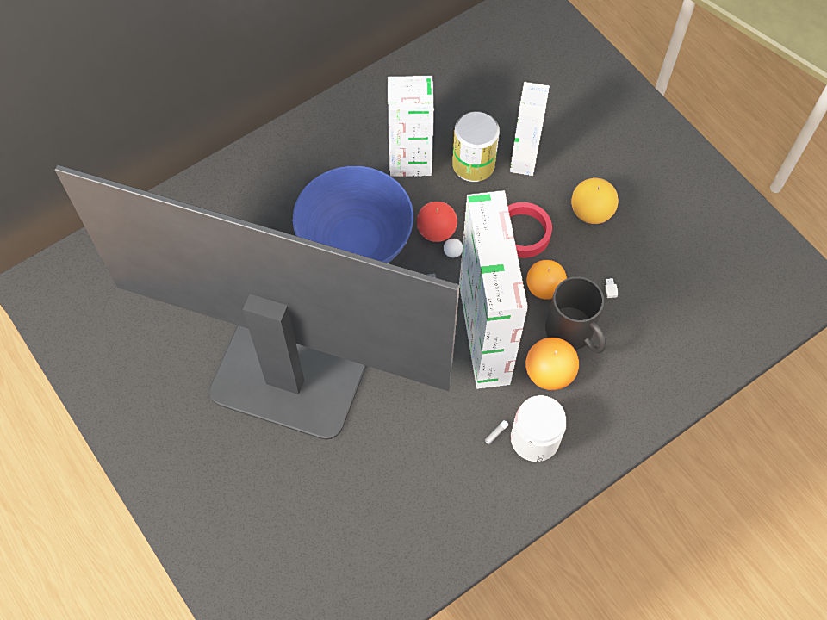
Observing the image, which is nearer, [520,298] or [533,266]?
[520,298]

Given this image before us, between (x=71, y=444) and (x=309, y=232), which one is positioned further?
(x=71, y=444)

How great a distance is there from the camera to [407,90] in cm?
173.8

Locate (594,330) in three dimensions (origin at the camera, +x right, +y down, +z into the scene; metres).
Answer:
(0.277, 0.031, 1.671)

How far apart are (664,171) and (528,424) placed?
0.58 m

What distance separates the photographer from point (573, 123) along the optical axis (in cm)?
194.6

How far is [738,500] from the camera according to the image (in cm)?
243.3

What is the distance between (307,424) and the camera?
5.536 ft

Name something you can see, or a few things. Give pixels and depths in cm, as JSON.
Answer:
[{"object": "box", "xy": [529, 127], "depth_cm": 177.6}, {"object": "USB stick", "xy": [611, 288], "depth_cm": 179.3}]

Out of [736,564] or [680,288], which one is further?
[736,564]

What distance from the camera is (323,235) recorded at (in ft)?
6.02

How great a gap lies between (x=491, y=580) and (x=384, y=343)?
1.04m

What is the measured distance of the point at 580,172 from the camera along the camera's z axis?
1901mm

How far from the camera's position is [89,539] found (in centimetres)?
238.9

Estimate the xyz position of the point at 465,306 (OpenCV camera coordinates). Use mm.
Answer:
(83, -5, 1746)

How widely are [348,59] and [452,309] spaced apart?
0.86 meters

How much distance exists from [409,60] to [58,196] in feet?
2.20

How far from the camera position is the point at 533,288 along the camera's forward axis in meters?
1.76
